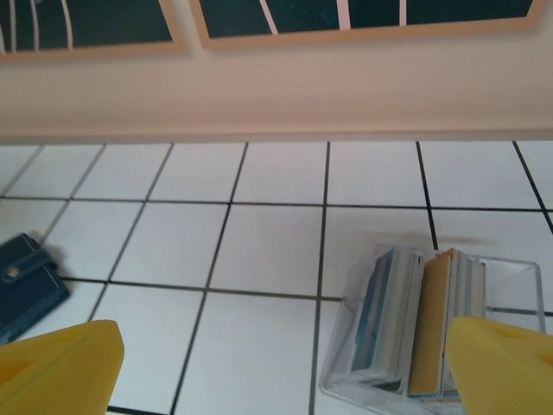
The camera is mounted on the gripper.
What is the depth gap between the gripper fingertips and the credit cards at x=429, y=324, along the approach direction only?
0.082 meters.
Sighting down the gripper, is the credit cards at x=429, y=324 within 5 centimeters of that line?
No.
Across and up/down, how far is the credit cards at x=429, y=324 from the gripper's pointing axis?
Right: 0.088 meters and down: 0.077 meters.
